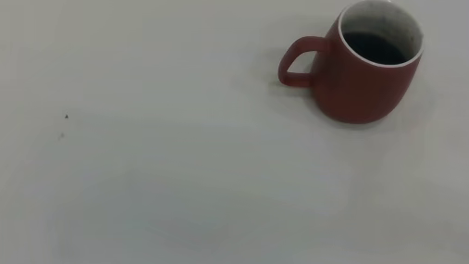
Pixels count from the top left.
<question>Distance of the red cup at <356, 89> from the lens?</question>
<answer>The red cup at <356, 89> is at a depth of 518 mm.</answer>
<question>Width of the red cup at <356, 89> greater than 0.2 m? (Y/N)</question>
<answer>N</answer>
